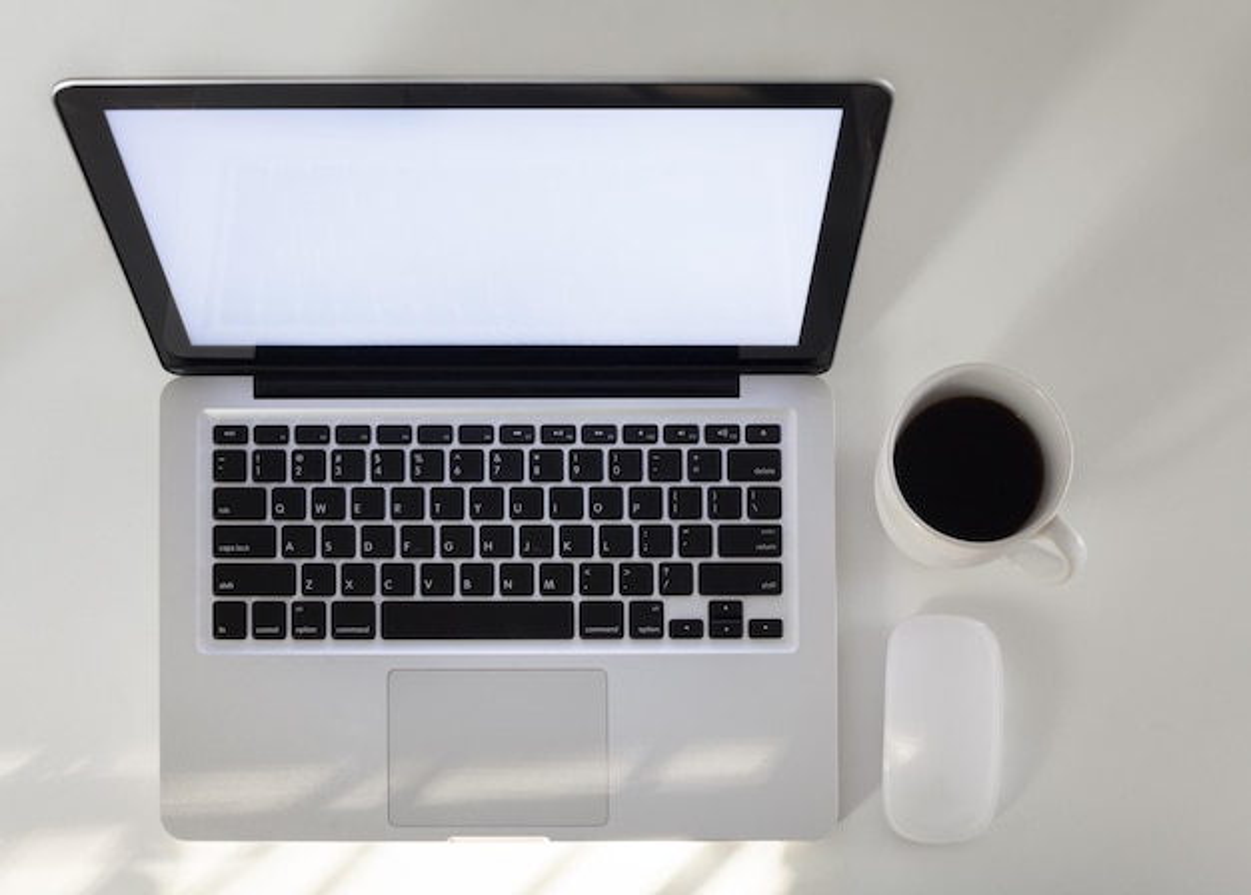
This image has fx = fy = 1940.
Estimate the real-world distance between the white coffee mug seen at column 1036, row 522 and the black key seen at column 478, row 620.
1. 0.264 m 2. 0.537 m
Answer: 1
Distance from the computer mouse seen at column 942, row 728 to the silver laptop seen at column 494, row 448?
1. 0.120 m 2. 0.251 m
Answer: 2
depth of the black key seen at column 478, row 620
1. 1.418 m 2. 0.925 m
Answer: 2
